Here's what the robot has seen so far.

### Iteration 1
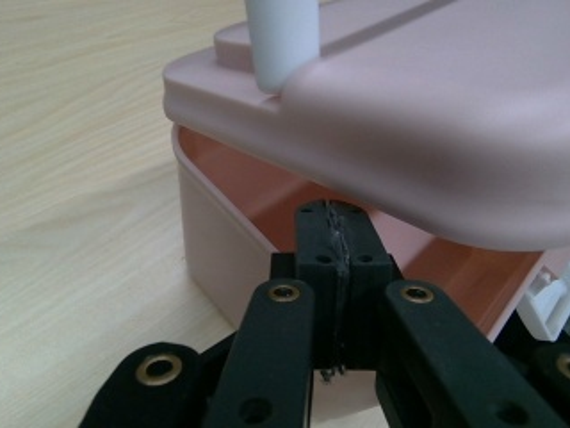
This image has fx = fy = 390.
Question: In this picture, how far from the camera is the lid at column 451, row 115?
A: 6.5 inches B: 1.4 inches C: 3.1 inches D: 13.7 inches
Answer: C

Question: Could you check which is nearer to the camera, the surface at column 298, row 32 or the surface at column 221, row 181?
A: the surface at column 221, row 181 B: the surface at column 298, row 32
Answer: B


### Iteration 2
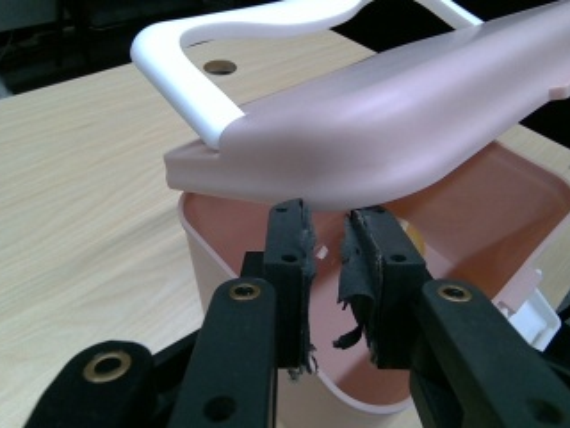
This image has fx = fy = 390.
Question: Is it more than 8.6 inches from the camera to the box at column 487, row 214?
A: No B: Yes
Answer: B

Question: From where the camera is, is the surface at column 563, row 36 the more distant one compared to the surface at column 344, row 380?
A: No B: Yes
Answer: A

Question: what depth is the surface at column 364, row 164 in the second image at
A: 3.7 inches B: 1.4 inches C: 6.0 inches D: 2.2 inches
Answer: A

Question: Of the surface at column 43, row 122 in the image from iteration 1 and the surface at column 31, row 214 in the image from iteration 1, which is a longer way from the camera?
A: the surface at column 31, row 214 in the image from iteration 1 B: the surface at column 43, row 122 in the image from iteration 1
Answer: B

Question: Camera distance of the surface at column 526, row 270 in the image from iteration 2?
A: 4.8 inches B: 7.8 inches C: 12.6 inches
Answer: B

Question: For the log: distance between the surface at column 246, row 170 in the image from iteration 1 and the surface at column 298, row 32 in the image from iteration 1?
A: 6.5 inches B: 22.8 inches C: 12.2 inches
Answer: A

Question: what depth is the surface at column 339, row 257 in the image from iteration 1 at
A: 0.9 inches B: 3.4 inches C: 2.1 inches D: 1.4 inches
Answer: B

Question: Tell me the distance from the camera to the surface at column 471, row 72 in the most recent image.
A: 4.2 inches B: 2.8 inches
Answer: A

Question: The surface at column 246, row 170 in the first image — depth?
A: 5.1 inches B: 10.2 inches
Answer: B

